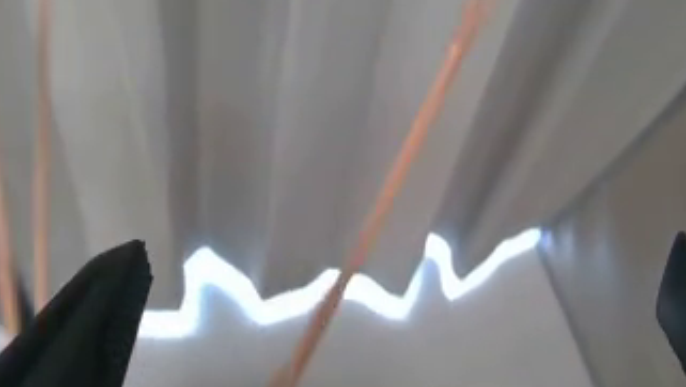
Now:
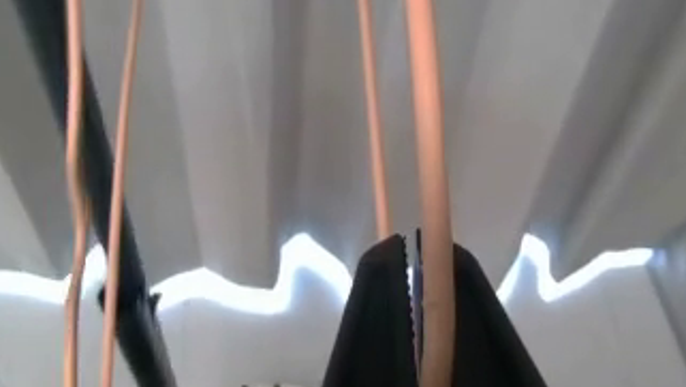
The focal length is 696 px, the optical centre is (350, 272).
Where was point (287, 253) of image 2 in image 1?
[190, 270]
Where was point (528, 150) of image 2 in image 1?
[420, 158]
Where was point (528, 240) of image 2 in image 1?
[431, 242]
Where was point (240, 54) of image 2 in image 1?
[129, 89]
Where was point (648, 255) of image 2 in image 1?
[537, 237]
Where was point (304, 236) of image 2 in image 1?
[207, 251]
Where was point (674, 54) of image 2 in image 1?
[549, 66]
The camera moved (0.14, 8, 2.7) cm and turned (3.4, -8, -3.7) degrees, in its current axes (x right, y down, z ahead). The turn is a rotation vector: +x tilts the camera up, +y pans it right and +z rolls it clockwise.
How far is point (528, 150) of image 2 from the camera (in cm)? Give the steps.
Same point in image 1: (420, 158)
Lens distortion: small
Corrected for the turn = (420, 158) rotated by (-3.4, 8, 3.7) degrees = (525, 206)
Disparity in y = 206 - 150 = 56 px
Pixels from centre = 206 - 272 = -66 px
Depth = (focal length * move down - pixels from centre * move ahead) / disparity = (696 * 8 - (-66) * 2.7) / 56 = (5568 - (-178.2)) / 56 = 5746.2 / 56 = 102.6 cm
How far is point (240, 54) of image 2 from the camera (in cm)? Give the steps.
Same point in image 1: (129, 89)
Lens distortion: small
Corrected for the turn = (129, 89) rotated by (-3.4, 8, 3.7) degrees = (245, 128)
Disparity in y = 128 - 54 = 74 px
Pixels from centre = 128 - 272 = -144 px
Depth = (focal length * move down - pixels from centre * move ahead) / disparity = (696 * 8 - (-144) * 2.7) / 74 = (5568 - (-388.8)) / 74 = 5956.8 / 74 = 80.5 cm
